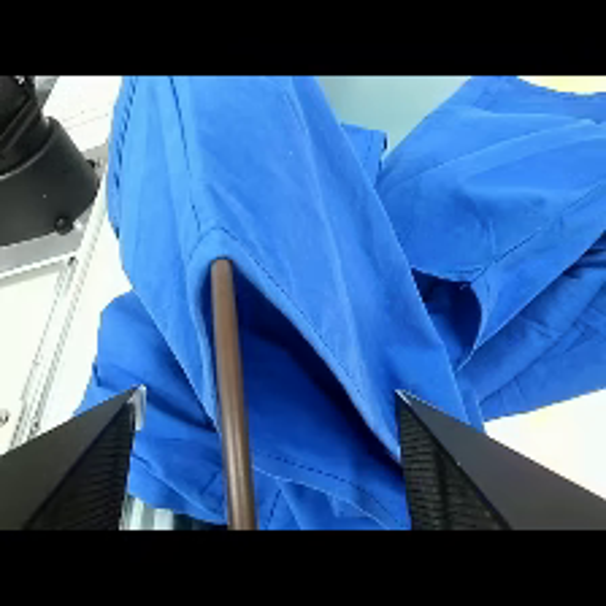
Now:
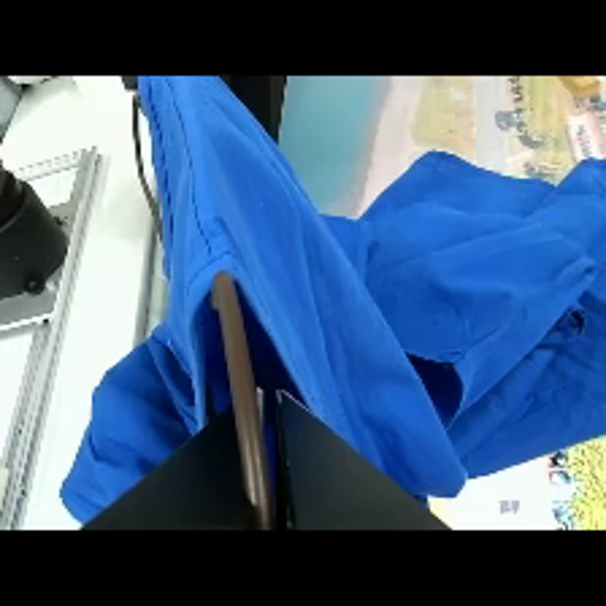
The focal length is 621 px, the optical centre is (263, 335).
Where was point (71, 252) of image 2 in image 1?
[101, 194]
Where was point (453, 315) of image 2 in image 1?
[477, 226]
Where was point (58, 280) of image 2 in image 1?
[86, 218]
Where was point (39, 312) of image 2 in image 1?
[66, 250]
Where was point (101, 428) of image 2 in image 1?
[106, 354]
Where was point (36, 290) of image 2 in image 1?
[64, 229]
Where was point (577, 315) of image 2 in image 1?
out of view
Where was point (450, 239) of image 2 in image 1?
[483, 146]
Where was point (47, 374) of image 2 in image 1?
[69, 310]
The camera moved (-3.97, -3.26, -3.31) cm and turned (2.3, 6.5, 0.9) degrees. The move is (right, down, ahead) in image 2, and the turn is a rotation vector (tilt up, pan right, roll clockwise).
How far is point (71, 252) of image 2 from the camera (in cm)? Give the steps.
Same point in image 1: (101, 194)
Lens distortion: small
Without the rotation = (101, 194) rotated by (-2.3, -6.5, -0.9) degrees = (23, 218)
Disparity in x = 23 - 71 = -48 px
Pixels from centre = 23 - 263 = -240 px
Depth = (focal length * move right - pixels from centre * move ahead) / disparity = (621 * (-3.97) - (-240) * (-3.31)) / (-48) = (-2465.37 - 794.4) / (-48) = -3259.77 / (-48) = 67.9 cm
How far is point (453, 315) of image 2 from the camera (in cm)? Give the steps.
Same point in image 1: (477, 226)
Lens distortion: small
Without the rotation = (477, 226) rotated by (-2.3, -6.5, -0.9) degrees = (398, 252)
Disparity in y = 252 - 315 = -63 px
Pixels from centre = 252 - 335 = -83 px
Depth = (focal length * move down - pixels from centre * move ahead) / disparity = (621 * (-3.26) - (-83) * (-3.31)) / (-63) = (-2024.46 - 274.73) / (-63) = -2299.19 / (-63) = 36.5 cm
